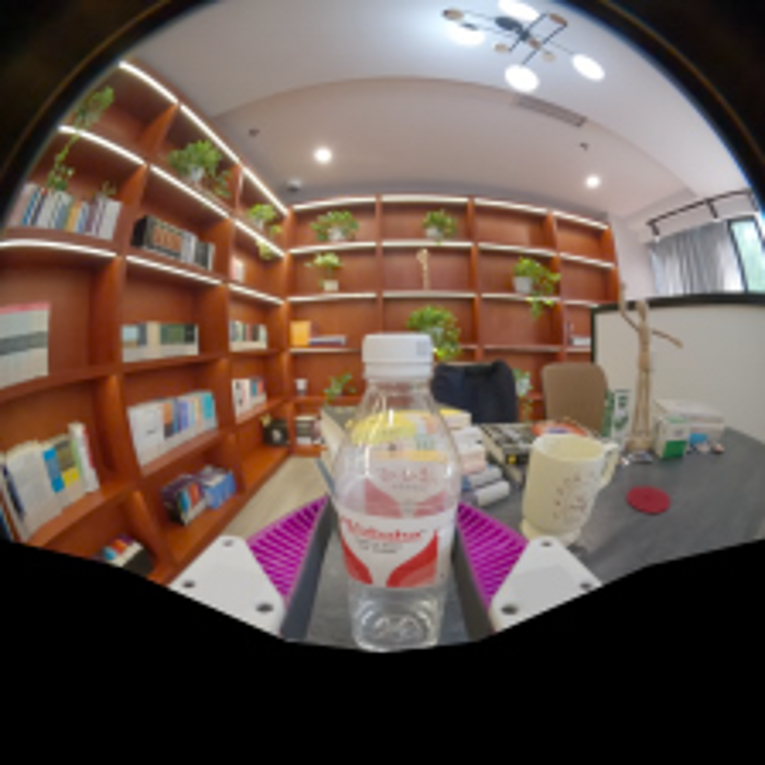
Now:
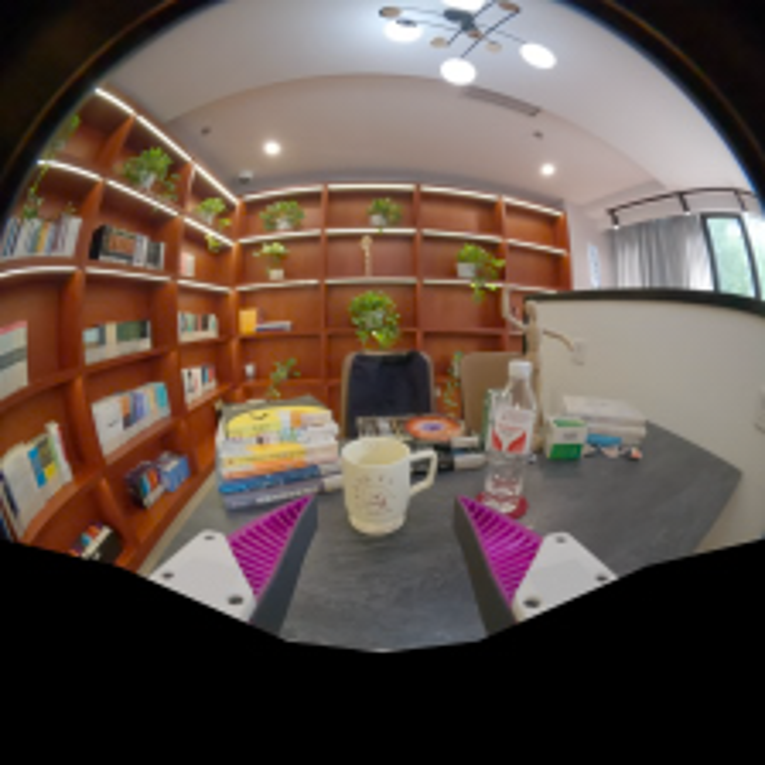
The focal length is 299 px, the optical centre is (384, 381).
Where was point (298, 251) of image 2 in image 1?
[353, 263]
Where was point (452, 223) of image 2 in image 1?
[506, 237]
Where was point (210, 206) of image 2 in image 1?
[260, 212]
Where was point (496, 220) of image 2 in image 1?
[547, 233]
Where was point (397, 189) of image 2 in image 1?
[451, 202]
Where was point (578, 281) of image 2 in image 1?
[628, 294]
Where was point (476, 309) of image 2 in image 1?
[533, 324]
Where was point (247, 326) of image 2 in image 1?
[299, 339]
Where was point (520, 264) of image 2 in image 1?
[572, 278]
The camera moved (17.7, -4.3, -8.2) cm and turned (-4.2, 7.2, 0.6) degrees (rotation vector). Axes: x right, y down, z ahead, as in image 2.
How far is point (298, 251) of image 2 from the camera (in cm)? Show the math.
Match in image 1: (353, 263)
Lens distortion: too large to triangulate
Depth by eye ≈ 241.2 cm
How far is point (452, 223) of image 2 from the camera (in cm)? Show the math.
Match in image 1: (506, 237)
Lens distortion: too large to triangulate
Depth by eye ≈ 243.1 cm
